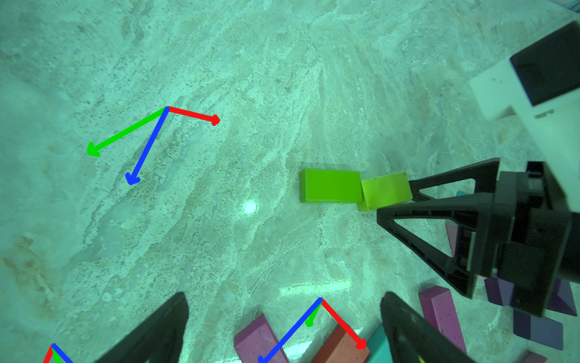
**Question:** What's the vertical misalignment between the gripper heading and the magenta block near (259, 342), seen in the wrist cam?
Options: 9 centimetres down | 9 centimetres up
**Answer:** 9 centimetres down

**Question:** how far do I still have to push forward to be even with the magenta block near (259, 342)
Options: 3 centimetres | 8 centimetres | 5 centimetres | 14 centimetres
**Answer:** 3 centimetres

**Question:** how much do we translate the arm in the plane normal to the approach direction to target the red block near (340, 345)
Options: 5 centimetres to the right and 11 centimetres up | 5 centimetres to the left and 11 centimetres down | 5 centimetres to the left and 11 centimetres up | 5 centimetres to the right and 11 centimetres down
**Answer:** 5 centimetres to the right and 11 centimetres down

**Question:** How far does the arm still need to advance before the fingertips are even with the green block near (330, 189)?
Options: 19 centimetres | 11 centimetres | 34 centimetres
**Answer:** 11 centimetres

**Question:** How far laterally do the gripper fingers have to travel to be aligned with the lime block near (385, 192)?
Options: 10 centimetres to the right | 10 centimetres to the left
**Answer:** 10 centimetres to the right

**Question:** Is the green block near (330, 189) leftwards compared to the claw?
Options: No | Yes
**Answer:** No

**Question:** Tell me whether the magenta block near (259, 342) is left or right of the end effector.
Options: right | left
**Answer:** left

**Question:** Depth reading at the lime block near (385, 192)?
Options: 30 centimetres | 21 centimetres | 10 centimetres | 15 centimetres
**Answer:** 21 centimetres

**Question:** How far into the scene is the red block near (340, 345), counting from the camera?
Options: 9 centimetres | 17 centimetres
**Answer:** 17 centimetres

